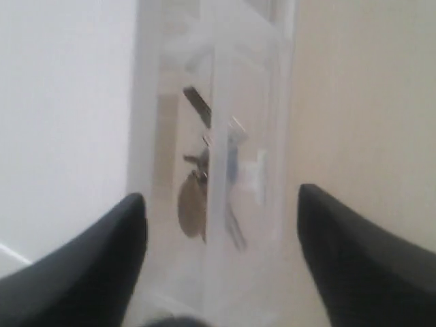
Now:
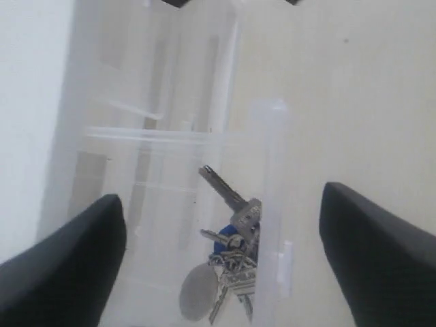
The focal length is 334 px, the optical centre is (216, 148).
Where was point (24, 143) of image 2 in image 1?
[107, 71]
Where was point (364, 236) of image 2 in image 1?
on the gripper
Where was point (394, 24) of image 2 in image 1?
out of view
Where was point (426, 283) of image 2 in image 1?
on the gripper
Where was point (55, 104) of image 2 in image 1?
[136, 24]
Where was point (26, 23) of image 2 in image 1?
out of view
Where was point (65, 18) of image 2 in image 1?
out of view
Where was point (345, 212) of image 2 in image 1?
on the gripper
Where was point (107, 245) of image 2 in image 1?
on the gripper
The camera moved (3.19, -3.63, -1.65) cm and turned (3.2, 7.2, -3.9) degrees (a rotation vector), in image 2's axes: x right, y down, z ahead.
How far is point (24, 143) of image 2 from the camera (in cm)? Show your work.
Same point in image 1: (107, 71)
Lens distortion: small
Corrected for the turn = (107, 71) rotated by (-3.2, -7.2, 3.9) degrees = (65, 78)
Shift in y = 78 - 143 = -65 px
Pixels from centre = 78 - 148 = -70 px
Depth = (focal length · move down - pixels from centre · move ahead) / shift = (334 · (-3.63) - (-70) · (-1.65)) / (-65) = (-1212.42 - 115.5) / (-65) = -1327.92 / (-65) = 20.4 cm
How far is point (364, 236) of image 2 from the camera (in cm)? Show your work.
Same point in image 1: it moves with the camera, so can't triangulate
Depth by eye ≈ 9.0 cm
